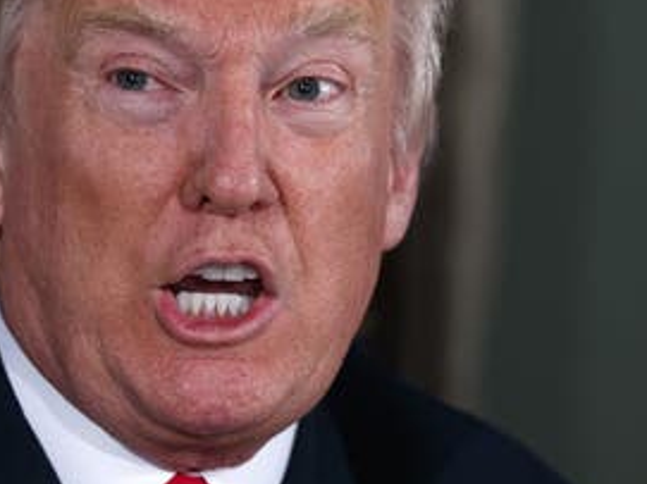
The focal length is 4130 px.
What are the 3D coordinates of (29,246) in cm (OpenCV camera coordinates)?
(-26, 0, 358)

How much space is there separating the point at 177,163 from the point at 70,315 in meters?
0.20

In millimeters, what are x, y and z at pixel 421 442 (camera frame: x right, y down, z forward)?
(97, 199, 4101)

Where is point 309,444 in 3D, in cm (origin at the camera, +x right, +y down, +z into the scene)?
(-1, 20, 399)

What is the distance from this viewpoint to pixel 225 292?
3.47 meters

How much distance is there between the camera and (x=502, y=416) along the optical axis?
785 cm

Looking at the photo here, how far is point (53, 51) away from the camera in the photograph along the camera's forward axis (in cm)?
348

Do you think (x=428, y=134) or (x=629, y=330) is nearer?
(x=428, y=134)

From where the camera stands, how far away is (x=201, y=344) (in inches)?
134

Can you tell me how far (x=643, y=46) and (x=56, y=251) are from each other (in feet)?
14.1

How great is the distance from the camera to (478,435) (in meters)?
4.11

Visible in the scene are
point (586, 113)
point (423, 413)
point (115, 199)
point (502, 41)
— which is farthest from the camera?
point (586, 113)

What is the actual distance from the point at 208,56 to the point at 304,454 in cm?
69

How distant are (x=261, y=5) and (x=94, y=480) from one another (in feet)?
1.71

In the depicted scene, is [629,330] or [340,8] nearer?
[340,8]

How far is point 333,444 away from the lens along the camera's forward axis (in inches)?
162

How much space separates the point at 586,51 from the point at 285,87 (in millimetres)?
4259

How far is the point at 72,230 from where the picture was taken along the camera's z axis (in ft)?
11.4

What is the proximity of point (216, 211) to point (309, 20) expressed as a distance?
0.61 ft

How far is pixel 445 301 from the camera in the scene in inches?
259

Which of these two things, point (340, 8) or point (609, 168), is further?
point (609, 168)

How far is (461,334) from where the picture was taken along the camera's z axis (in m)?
6.63

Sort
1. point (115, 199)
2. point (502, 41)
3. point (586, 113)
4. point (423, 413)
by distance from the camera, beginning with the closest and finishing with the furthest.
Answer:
point (115, 199) < point (423, 413) < point (502, 41) < point (586, 113)
